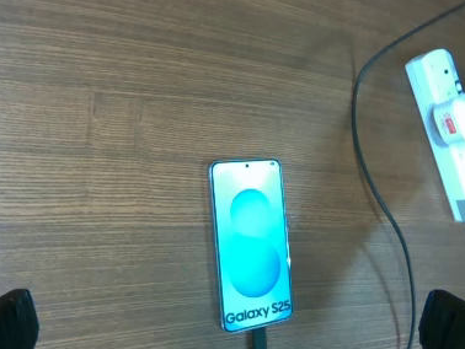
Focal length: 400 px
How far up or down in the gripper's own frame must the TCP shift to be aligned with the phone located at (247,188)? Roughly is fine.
4 in down

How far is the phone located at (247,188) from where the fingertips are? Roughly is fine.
10 in

